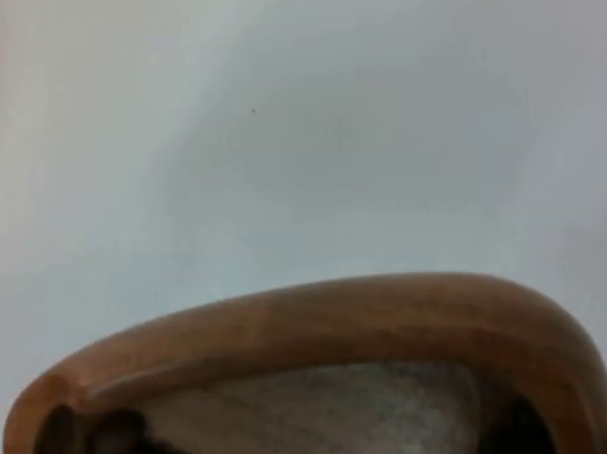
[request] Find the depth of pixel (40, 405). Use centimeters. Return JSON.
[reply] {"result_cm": 11.7}
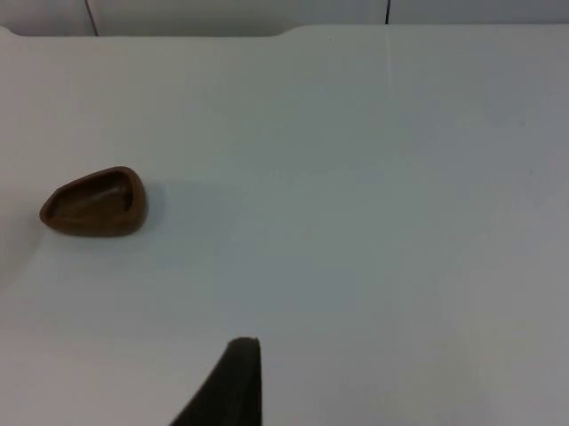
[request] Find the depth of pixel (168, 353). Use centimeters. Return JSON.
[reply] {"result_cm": 42.6}
